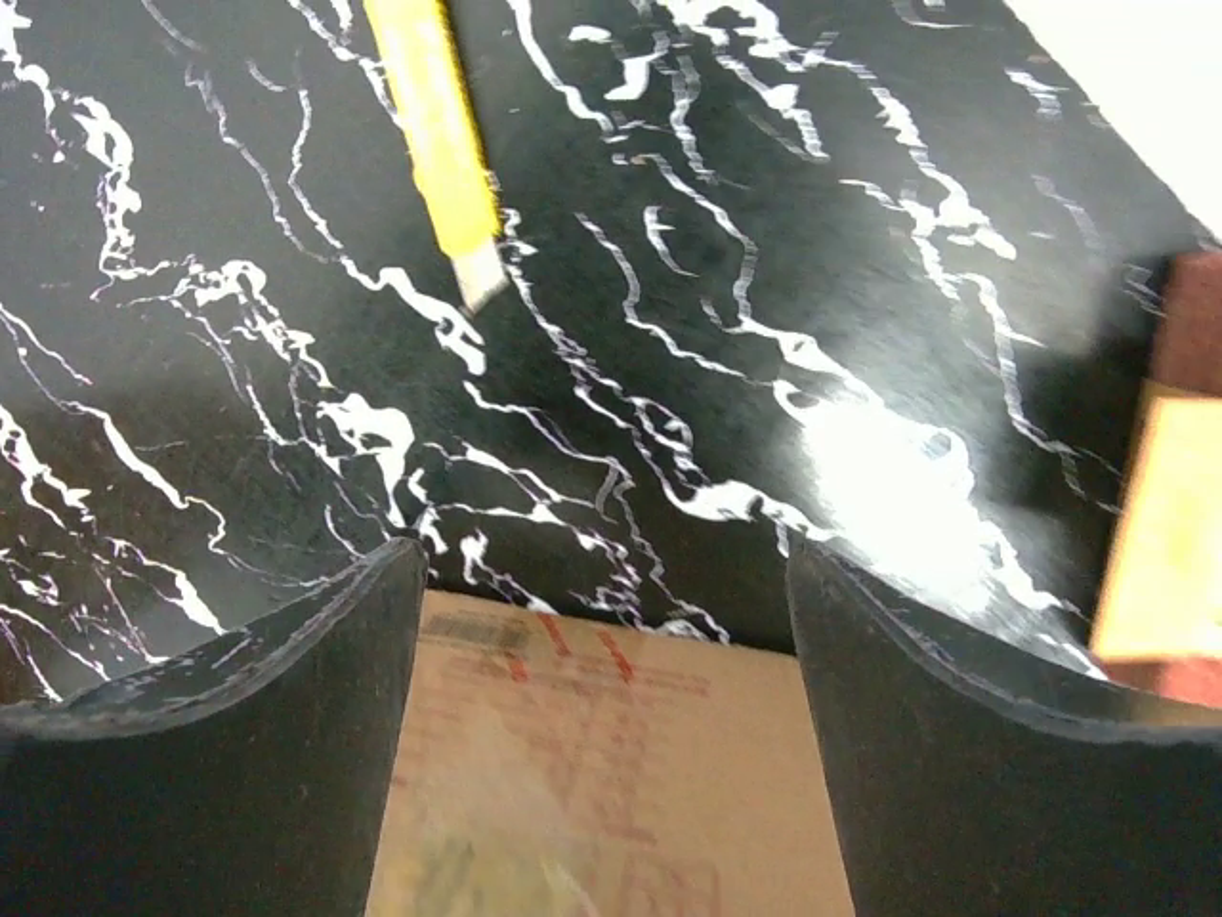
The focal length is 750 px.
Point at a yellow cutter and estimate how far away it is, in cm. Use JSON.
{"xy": [436, 134], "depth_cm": 25.6}
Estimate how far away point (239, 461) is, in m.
0.31
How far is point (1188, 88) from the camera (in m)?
0.23
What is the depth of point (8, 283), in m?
0.31
